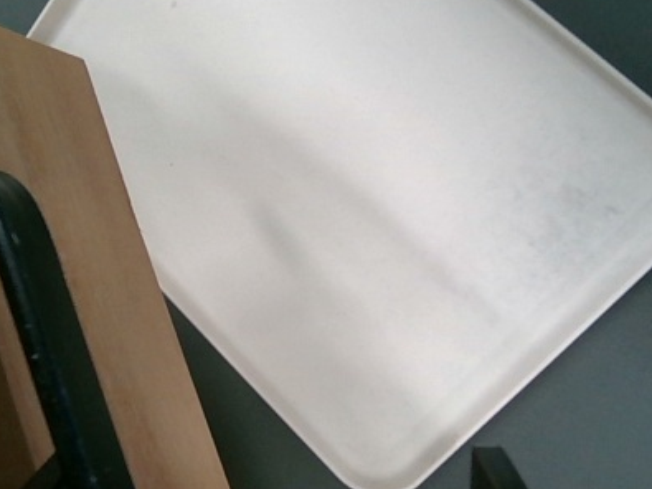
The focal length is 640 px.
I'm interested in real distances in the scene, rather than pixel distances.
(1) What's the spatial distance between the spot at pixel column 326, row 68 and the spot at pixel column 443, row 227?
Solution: roughly 11.6 cm
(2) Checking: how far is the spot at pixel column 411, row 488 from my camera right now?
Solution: roughly 37.0 cm
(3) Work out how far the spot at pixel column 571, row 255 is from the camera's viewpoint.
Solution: roughly 34.3 cm
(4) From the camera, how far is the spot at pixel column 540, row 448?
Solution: roughly 35.6 cm
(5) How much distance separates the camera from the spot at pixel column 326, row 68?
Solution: roughly 37.5 cm
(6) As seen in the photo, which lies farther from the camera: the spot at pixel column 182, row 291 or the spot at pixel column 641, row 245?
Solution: the spot at pixel column 182, row 291
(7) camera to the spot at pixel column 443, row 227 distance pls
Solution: roughly 36.2 cm
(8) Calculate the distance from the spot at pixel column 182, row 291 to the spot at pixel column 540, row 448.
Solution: roughly 23.5 cm
